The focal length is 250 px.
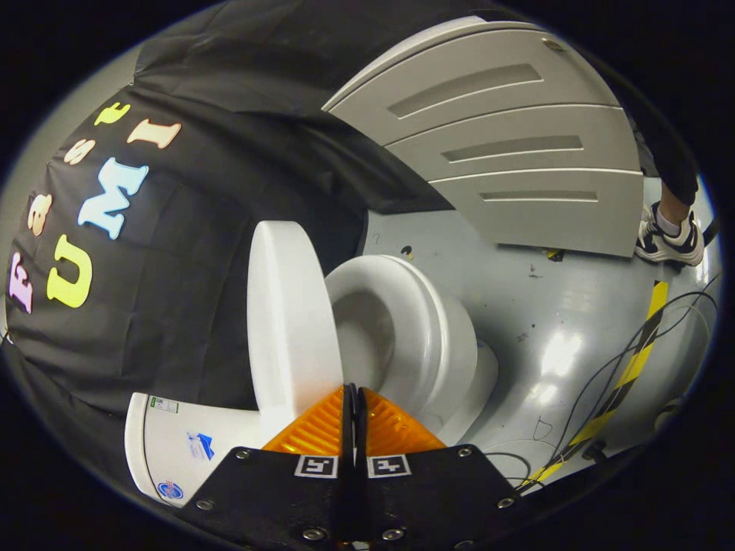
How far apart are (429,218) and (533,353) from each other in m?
0.56

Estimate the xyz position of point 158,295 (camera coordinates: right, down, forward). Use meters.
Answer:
(-0.790, 0.075, 0.707)

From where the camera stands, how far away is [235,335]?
88.1 centimetres

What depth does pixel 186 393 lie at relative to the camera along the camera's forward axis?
0.73 meters

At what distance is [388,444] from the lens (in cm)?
7.9

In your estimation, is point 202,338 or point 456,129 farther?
point 202,338

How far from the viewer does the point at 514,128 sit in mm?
188

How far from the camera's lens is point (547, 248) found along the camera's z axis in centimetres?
44.8

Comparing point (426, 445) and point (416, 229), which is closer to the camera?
point (426, 445)

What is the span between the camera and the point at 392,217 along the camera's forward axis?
3.082 ft

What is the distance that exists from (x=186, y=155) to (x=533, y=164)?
1.12 metres

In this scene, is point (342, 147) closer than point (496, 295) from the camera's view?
No

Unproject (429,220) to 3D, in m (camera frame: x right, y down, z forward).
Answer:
(0.199, -0.204, 0.768)

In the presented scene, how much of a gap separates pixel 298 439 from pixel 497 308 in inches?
20.46

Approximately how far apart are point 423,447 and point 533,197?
0.37 m

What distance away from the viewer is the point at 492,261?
0.55 meters

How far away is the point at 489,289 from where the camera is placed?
1.731ft

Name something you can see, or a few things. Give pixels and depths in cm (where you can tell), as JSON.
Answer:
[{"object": "toilet lid", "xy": [287, 314]}, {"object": "seat", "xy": [413, 322]}, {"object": "cistern", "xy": [184, 445]}, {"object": "grey floor", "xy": [550, 306], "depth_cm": 40.0}, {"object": "grey panel", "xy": [512, 145], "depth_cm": 21.7}]
